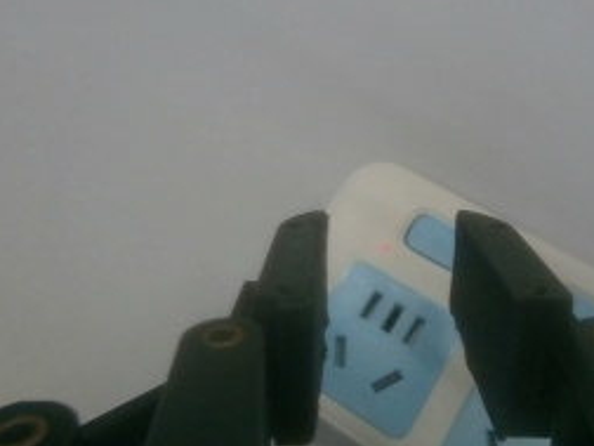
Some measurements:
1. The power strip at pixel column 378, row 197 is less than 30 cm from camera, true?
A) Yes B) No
A) Yes
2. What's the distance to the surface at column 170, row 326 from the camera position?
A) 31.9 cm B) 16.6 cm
B) 16.6 cm
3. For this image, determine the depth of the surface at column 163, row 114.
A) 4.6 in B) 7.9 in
B) 7.9 in
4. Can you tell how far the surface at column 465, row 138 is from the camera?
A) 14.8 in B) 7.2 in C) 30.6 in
B) 7.2 in
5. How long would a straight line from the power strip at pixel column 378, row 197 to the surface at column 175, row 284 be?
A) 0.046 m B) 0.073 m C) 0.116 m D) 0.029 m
B) 0.073 m
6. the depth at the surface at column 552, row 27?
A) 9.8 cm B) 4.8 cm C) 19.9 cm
C) 19.9 cm
